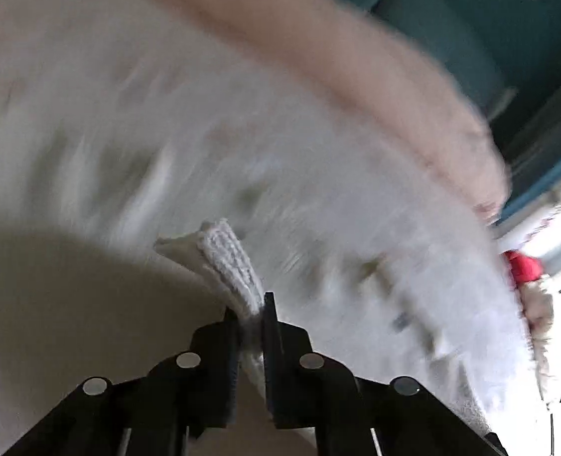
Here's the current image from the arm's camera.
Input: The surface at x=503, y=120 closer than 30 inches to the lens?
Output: no
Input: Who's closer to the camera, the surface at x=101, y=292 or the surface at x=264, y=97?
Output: the surface at x=101, y=292
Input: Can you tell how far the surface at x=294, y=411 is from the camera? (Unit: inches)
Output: 2.6 inches
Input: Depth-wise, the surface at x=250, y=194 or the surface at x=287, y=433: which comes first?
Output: the surface at x=287, y=433
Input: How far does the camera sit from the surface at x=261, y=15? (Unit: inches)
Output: 19.2 inches
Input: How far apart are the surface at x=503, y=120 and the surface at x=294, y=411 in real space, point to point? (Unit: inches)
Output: 87.9 inches
